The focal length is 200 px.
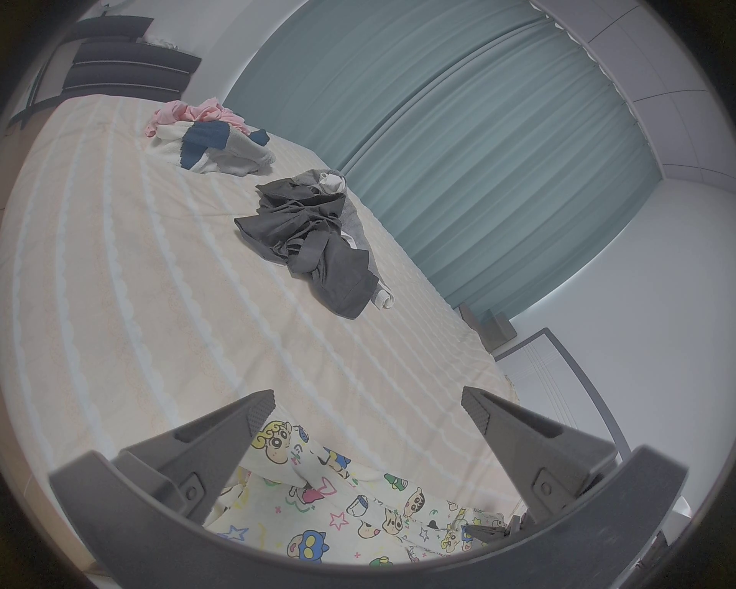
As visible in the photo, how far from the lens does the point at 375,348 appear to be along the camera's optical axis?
0.415 meters

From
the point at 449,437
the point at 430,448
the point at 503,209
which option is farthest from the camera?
the point at 503,209

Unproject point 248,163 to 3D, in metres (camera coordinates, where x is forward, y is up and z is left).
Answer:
(0.426, 0.353, 0.320)

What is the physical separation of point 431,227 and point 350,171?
703mm

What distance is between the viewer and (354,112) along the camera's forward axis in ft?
3.609

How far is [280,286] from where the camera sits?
1.075 ft

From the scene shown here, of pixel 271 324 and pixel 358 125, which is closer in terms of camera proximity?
pixel 271 324

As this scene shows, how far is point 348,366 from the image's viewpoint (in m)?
0.330

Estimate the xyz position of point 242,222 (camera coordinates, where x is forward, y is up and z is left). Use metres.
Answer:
(0.296, 0.123, 0.215)

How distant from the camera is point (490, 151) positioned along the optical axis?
99.5 cm

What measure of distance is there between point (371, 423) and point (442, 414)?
0.798 ft

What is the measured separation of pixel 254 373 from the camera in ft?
0.693

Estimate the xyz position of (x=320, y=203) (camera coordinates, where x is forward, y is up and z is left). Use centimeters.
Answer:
(42.9, 21.1, 10.8)

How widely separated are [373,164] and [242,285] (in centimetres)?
134.6

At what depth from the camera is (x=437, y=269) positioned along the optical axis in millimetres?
1439

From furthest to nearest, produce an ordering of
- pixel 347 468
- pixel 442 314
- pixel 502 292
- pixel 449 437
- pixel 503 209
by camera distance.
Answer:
pixel 502 292 → pixel 503 209 → pixel 442 314 → pixel 449 437 → pixel 347 468

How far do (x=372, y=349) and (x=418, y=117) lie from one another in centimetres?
147.3

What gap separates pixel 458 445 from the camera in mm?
384

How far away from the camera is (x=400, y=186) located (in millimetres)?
1268

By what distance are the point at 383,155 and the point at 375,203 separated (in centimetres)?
34.5

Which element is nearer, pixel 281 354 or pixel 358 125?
pixel 281 354

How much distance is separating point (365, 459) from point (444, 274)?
1393 millimetres

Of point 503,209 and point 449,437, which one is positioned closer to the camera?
point 449,437
